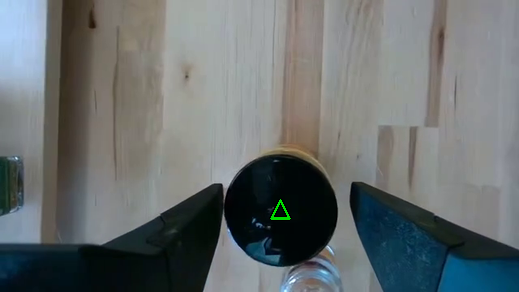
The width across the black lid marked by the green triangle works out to 4.8 cm.
